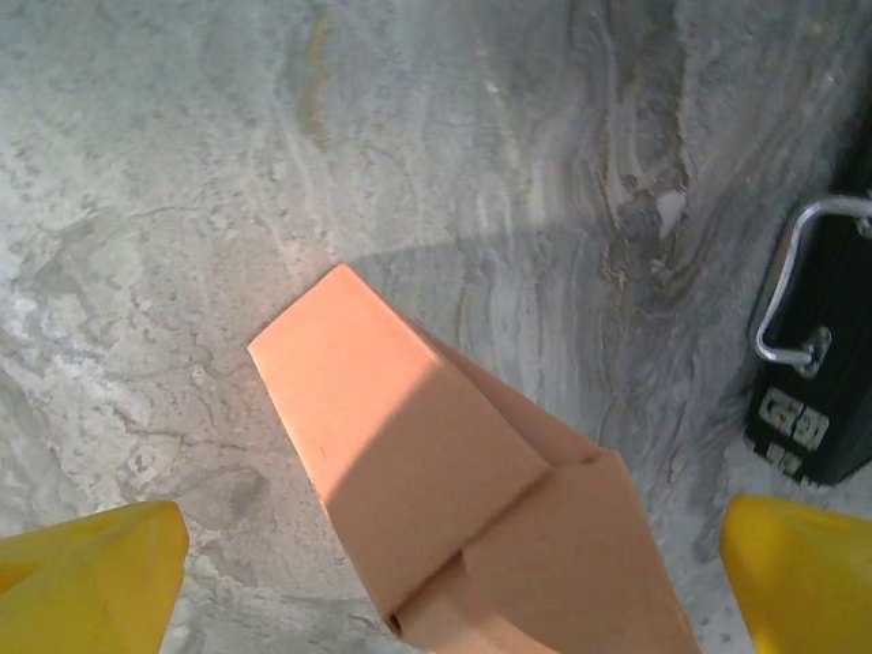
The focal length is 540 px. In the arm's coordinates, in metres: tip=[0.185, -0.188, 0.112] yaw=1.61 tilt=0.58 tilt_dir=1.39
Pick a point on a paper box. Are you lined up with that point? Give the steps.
Paper box: pixel (409, 450)
Where the gripper would land: (426, 497)
Gap right in the picture ≈ 0.004 m
Gap up in the picture ≈ -0.002 m
Picture right, in the arm's axes = (cos(yaw), sin(yaw)) = (cos(1.61), sin(1.61)) = (-0.039, 0.999)
Picture up, in the arm's axes = (-sin(yaw), cos(yaw)) = (-0.999, -0.039)
Move = gap right × picture right + gap up × picture up = 0.004 × (-0.039, 0.999) + (-0.002) × (-0.999, -0.039) = (0.002, 0.004) m
Target = tip + move = (0.185, -0.188) + (0.002, 0.004) = (0.187, -0.184) m
Distance to move = √(0.002² + 0.004²) = 0.004 m
Lined up (within 0.02 m)? 0.004 < 0.02, so yes
